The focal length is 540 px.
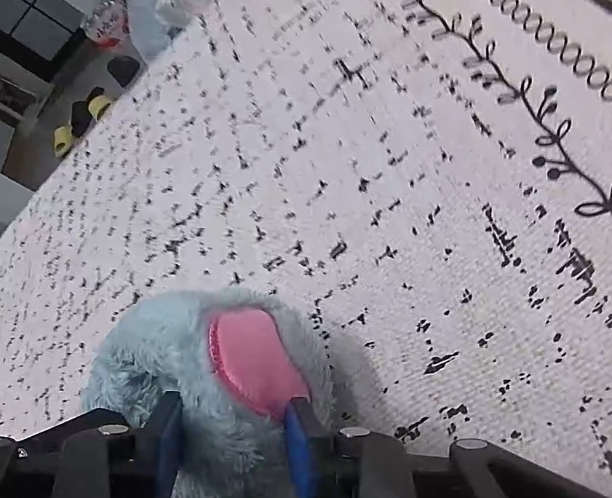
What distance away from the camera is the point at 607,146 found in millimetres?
168

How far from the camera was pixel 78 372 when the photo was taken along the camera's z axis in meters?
0.343

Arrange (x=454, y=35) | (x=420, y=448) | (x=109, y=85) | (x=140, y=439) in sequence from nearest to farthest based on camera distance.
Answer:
(x=140, y=439)
(x=420, y=448)
(x=454, y=35)
(x=109, y=85)

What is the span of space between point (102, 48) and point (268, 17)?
2.311 m

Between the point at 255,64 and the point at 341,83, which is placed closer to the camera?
the point at 341,83

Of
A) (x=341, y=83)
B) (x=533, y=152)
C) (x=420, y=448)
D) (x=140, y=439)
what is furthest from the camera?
(x=341, y=83)

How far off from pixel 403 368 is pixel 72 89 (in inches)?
110.07

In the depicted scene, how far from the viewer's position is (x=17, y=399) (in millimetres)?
391

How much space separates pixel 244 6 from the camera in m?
0.429

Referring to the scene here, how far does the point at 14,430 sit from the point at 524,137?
1.332 ft

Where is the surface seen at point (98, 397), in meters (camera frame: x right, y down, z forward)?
(-0.063, 0.045, 0.153)

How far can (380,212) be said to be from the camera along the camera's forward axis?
0.771ft

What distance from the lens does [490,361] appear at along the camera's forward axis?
0.554 feet

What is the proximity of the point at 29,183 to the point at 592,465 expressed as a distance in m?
2.493

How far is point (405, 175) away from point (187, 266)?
14.6 cm

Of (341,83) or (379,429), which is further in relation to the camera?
(341,83)

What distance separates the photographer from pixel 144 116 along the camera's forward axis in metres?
0.468

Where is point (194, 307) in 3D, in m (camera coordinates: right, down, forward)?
(-0.030, 0.016, 0.146)

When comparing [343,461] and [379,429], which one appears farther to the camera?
[379,429]

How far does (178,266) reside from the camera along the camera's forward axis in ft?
1.041

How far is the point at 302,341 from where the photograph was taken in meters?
0.151

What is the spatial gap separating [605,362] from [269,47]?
12.09 inches

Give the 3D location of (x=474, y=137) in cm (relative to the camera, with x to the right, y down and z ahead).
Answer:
(7.0, -4.6, 21.5)
